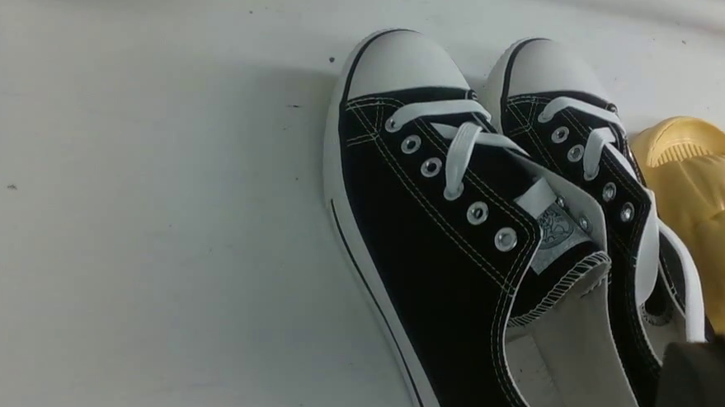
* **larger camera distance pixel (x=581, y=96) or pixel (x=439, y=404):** pixel (x=581, y=96)
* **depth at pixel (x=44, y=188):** 14 inches
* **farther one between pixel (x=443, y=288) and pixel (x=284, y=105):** pixel (x=284, y=105)
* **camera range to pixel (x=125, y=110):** 15 inches
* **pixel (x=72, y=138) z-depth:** 14 inches
